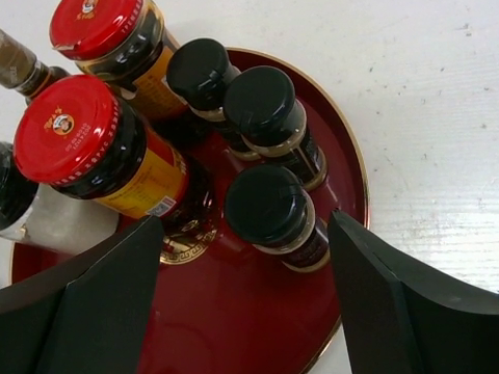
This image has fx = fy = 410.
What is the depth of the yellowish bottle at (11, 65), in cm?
25.7
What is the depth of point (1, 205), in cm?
25.7
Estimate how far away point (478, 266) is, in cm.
25.0
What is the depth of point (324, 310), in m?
0.27
